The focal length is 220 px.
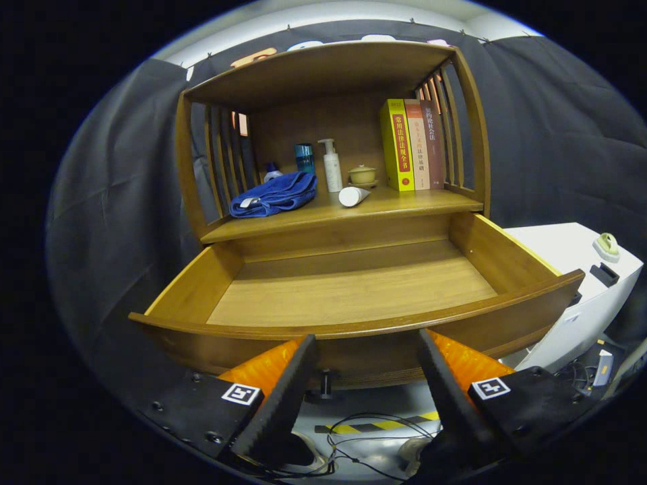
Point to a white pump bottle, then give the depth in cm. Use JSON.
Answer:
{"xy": [331, 165], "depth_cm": 56.3}

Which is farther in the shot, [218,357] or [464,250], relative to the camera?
[464,250]

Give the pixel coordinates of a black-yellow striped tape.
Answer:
(375,426)

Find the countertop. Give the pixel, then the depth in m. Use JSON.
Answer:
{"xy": [399, 202], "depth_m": 0.385}

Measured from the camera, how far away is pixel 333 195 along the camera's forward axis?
0.549 meters

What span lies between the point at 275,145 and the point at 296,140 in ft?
0.220

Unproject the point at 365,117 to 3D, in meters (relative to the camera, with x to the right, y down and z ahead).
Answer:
(0.099, -0.410, 0.525)

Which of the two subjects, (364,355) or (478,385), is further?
(364,355)

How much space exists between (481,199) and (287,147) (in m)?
0.532

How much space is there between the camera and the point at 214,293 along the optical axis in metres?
0.392

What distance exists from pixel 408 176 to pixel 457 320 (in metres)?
0.421

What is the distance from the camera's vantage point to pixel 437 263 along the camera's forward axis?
0.373 metres

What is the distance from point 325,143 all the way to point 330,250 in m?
0.344

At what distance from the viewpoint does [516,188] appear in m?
0.719

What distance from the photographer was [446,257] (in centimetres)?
38.2

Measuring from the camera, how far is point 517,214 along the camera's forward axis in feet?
2.519

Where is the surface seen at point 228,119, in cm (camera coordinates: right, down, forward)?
(-28.4, -38.6, 47.9)

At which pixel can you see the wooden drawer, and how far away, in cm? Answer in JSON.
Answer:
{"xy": [352, 289], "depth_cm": 36.3}

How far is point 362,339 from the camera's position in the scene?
153 millimetres

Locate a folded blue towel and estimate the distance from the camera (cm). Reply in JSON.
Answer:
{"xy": [274, 194], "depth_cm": 47.2}

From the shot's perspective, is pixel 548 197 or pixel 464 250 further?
pixel 548 197

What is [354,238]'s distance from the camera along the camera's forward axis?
1.527 feet

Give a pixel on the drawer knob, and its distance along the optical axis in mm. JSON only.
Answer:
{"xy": [326, 384], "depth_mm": 164}
